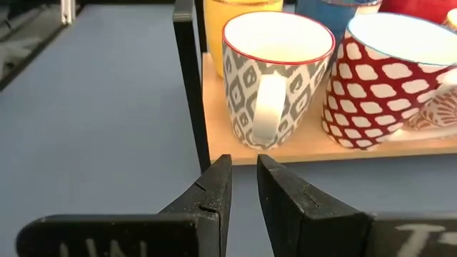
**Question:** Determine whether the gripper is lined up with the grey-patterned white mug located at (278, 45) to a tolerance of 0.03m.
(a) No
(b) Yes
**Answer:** a

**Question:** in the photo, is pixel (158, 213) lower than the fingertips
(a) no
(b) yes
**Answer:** b

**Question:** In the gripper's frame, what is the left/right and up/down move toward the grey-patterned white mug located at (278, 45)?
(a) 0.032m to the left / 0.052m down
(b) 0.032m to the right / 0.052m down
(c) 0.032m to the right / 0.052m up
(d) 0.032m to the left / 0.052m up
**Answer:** c

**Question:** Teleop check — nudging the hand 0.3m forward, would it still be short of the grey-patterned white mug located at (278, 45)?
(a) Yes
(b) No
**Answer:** b

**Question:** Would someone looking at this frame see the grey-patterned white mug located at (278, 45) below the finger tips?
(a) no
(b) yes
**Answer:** a

